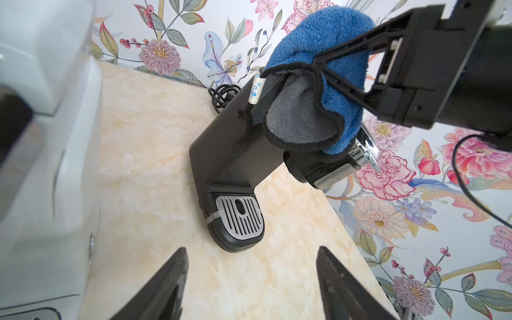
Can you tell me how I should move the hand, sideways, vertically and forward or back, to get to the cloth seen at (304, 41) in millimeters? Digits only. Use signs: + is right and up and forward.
(46, 102, 126)

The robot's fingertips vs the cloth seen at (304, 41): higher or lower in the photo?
lower

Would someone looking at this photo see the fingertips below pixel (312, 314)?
no

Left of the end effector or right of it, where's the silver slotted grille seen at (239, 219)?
left

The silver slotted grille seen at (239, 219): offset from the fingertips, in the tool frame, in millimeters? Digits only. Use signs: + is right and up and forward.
(-22, -121, 146)

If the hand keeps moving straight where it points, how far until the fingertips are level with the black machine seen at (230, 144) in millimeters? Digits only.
172

